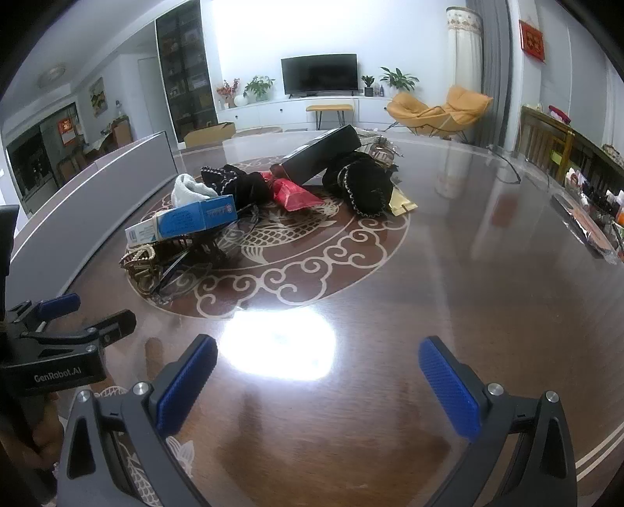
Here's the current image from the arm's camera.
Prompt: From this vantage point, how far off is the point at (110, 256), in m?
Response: Looks like 0.232 metres.

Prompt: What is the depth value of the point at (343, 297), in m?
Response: Looks like 0.154 metres.

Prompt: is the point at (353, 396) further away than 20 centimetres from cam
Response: no

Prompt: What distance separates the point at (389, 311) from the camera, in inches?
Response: The depth is 5.6 inches.

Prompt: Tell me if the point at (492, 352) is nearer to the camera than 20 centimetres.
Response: yes

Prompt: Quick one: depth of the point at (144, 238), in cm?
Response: It's 18.7 centimetres away.

